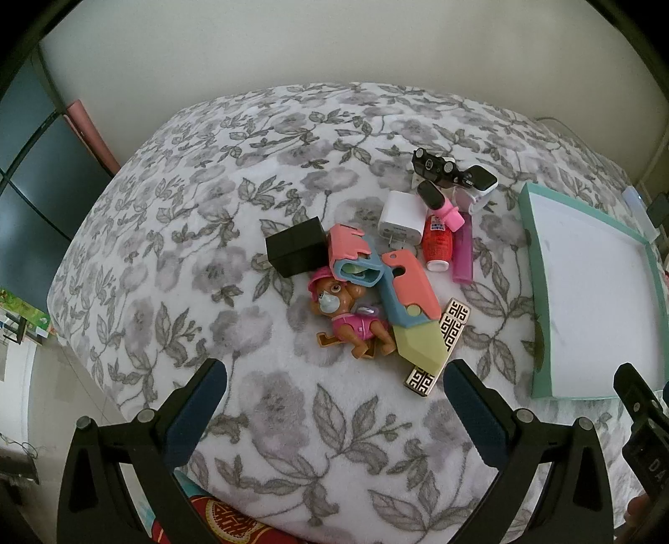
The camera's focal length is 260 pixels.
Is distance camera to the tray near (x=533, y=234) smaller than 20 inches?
yes

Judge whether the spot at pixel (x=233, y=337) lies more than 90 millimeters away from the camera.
yes

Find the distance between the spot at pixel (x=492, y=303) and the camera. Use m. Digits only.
0.201

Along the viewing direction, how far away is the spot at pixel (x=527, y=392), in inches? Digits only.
6.4

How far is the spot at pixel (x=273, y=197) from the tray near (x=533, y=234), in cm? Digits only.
29.3

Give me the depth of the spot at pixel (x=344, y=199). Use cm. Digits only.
27.3

